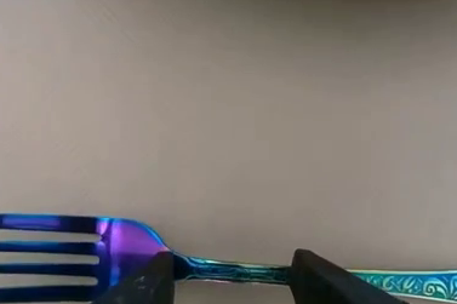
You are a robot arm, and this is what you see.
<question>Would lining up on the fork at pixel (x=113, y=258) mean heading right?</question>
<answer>No</answer>
